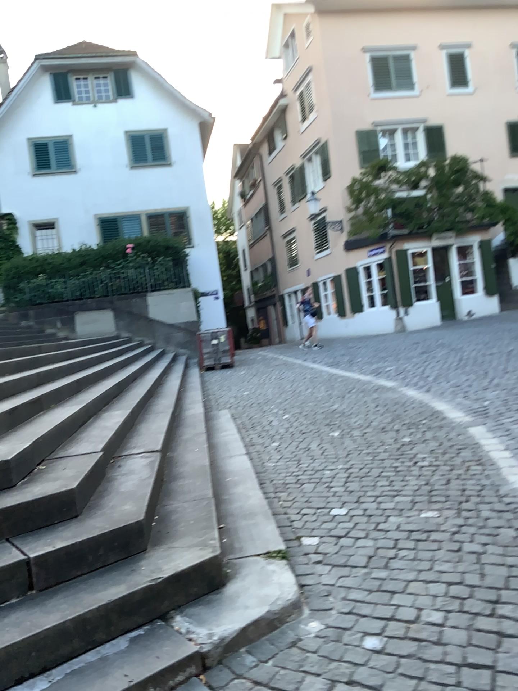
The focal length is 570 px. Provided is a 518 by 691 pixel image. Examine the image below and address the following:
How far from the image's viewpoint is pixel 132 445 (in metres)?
4.05

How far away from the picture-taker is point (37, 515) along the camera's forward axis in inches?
105

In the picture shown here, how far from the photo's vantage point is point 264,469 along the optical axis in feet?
14.5

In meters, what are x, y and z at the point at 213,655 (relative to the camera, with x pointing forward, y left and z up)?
(2.05, 0.16, -1.14)

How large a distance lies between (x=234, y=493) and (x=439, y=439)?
1.88 meters

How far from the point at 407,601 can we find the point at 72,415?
2.88 m

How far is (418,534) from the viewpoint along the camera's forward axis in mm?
2947

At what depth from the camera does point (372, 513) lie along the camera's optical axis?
10.9 ft

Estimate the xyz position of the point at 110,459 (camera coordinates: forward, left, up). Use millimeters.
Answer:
(3643, 935, -768)

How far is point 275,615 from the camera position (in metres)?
2.24

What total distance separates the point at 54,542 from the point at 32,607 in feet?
0.93

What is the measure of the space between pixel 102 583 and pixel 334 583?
99cm

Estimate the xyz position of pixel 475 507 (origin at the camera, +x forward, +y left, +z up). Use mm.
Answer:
(3234, -1224, -955)

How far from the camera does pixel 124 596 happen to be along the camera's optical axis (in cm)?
220

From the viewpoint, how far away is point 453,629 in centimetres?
212

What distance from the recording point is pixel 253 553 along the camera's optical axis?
9.02ft
